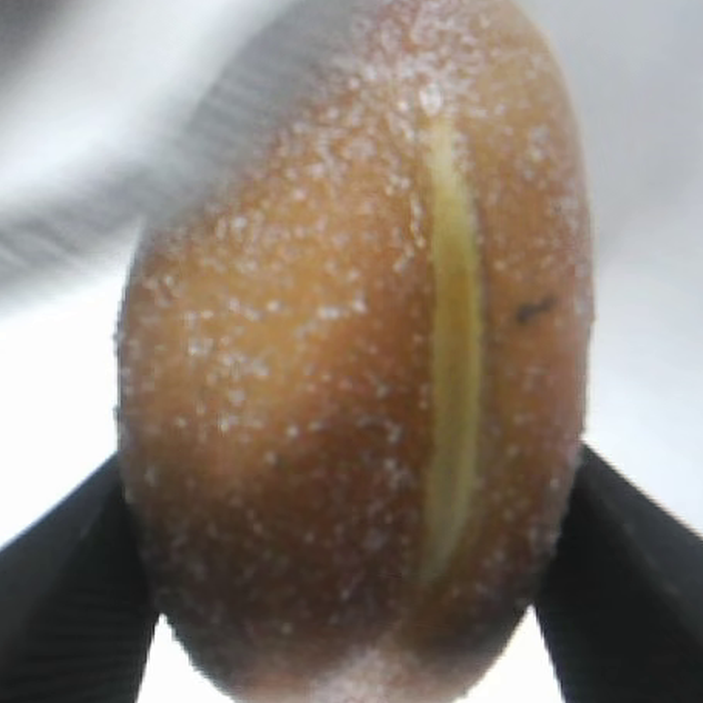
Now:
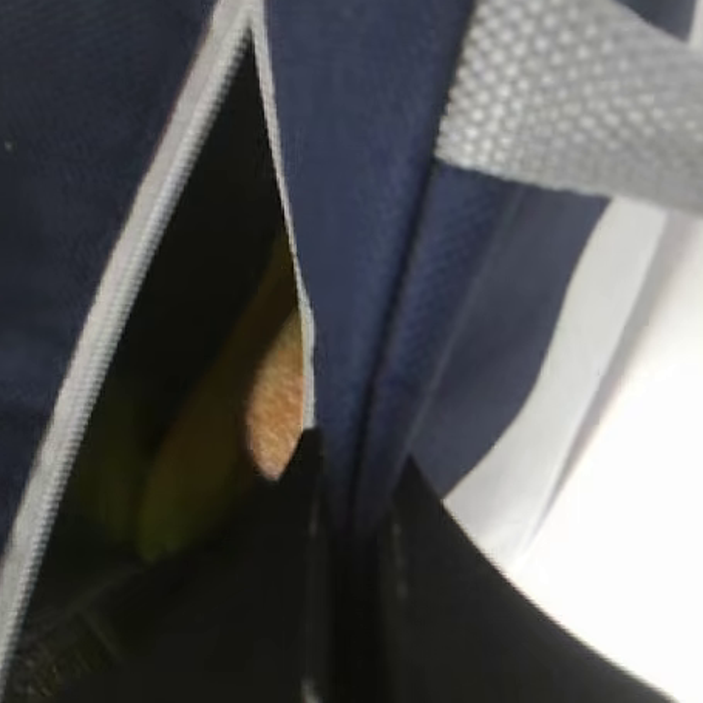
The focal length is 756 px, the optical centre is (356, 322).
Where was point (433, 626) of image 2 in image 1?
on the gripper
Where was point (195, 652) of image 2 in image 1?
on the gripper
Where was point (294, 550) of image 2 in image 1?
on the gripper
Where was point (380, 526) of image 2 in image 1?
on the gripper
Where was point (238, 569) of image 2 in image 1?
on the gripper
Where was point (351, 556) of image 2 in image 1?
on the gripper
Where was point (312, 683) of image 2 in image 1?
on the gripper
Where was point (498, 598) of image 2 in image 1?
on the gripper
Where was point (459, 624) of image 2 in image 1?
on the gripper
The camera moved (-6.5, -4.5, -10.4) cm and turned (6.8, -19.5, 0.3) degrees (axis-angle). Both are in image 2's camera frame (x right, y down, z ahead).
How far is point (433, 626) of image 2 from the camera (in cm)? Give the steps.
In image 1: it moves with the camera, so can't triangulate
Depth: about 6.9 cm
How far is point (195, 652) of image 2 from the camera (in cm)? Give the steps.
In image 1: it moves with the camera, so can't triangulate
Depth: about 6.5 cm
